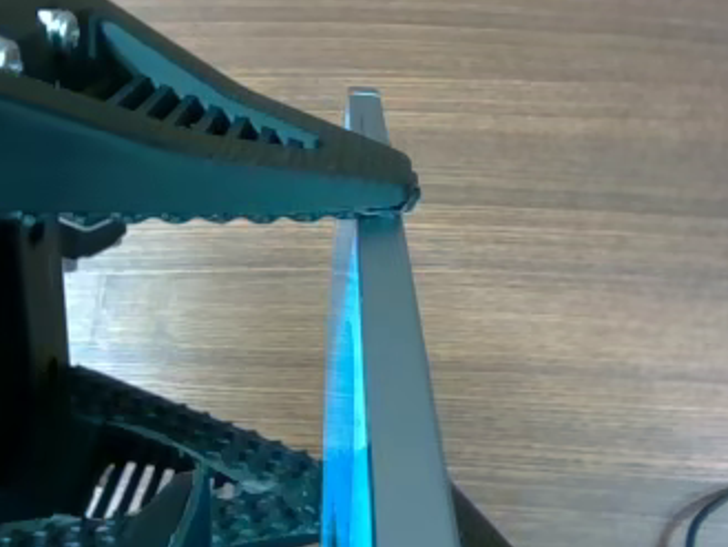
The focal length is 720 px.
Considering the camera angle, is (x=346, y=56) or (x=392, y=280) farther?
(x=346, y=56)

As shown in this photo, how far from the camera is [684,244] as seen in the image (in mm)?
437

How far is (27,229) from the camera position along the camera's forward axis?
14.7 centimetres

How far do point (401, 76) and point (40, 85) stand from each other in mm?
397

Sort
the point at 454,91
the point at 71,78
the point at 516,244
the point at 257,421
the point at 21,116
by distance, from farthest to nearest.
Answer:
the point at 454,91 → the point at 516,244 → the point at 257,421 → the point at 71,78 → the point at 21,116

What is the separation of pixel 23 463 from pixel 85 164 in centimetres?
8.9

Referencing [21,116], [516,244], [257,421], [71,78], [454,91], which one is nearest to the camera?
[21,116]

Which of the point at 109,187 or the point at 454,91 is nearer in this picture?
the point at 109,187

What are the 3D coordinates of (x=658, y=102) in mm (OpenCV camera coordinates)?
(189, -111, 473)

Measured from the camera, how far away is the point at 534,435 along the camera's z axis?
392 millimetres

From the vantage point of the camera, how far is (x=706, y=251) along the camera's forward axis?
17.15 inches

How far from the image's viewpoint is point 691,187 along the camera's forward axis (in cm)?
45.2

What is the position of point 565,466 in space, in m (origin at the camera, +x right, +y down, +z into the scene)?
(0.104, 0.100, 0.387)

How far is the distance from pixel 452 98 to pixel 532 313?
0.494 ft

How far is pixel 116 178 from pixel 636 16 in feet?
1.591

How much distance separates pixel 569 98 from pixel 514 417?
0.212 metres

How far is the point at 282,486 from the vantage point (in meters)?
0.157

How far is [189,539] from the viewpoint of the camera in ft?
0.271

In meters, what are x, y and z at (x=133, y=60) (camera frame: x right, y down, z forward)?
(-0.043, -0.039, 0.128)

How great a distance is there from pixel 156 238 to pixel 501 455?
23.1cm

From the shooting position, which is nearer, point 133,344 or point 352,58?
point 133,344

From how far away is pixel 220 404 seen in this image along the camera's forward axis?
389 mm

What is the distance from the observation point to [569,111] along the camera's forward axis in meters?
0.468
